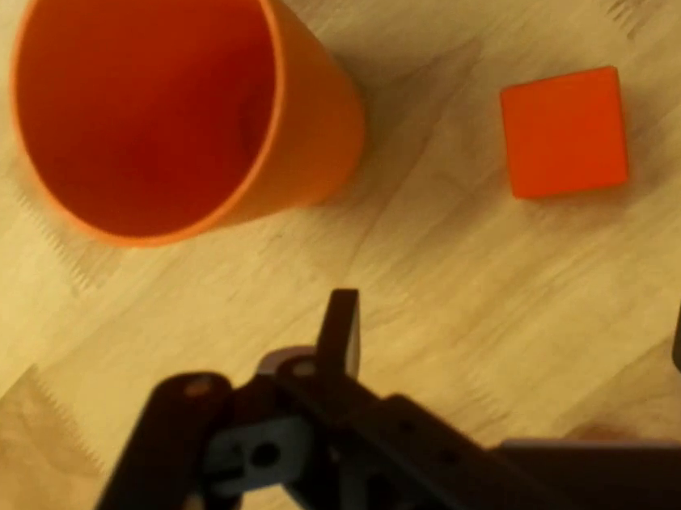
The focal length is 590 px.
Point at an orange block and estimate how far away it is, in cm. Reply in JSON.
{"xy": [563, 111], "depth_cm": 16.4}
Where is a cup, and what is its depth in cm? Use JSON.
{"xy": [189, 111], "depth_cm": 19.0}
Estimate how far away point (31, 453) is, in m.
0.269
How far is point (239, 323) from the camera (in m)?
0.233
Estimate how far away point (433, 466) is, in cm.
8.3
